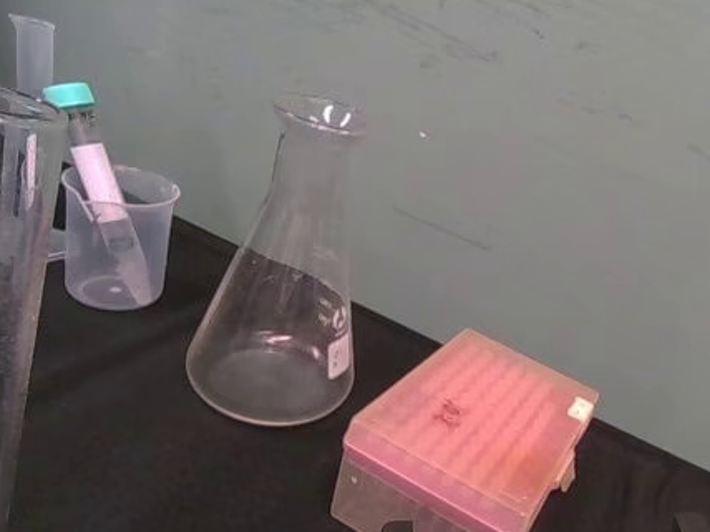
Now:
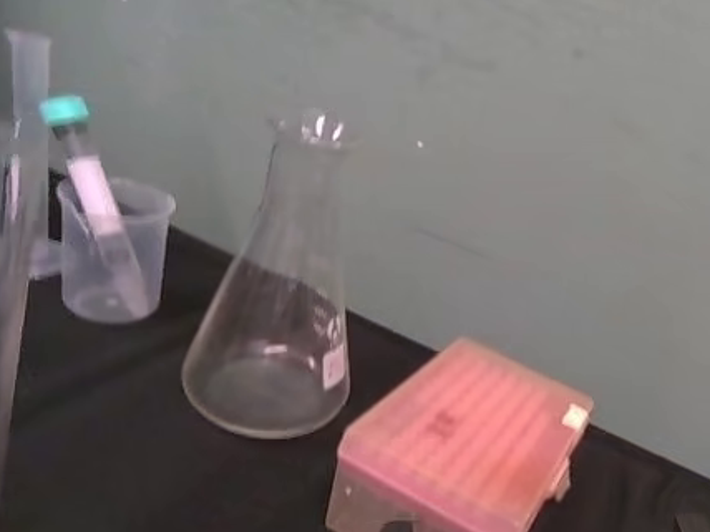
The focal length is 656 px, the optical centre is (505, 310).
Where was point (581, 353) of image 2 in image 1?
[583, 347]
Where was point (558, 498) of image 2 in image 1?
[563, 489]
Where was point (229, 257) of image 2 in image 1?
[234, 247]
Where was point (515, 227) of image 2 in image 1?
[518, 220]
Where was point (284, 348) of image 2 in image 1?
[288, 338]
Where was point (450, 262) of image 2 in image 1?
[453, 255]
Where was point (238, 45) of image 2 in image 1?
[242, 34]
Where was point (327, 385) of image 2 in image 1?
[332, 374]
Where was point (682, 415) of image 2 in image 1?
[684, 410]
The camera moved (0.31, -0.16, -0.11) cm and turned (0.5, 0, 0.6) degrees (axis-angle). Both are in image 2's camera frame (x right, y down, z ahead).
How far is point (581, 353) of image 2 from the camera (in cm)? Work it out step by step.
In image 1: (583, 347)
Lens distortion: small
Without the rotation = (583, 347) rotated by (-0.5, 0, -0.6) degrees = (583, 352)
Parallax in x = 583 - 581 = 2 px, too small to triangulate
Estimated depth ≈ 69.5 cm
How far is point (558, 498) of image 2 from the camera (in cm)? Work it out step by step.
In image 1: (563, 489)
Lens distortion: small
Without the rotation = (563, 489) rotated by (-0.5, 0, -0.6) degrees = (565, 495)
Parallax in x = 565 - 558 = 7 px, too small to triangulate
Estimated depth ≈ 35.4 cm
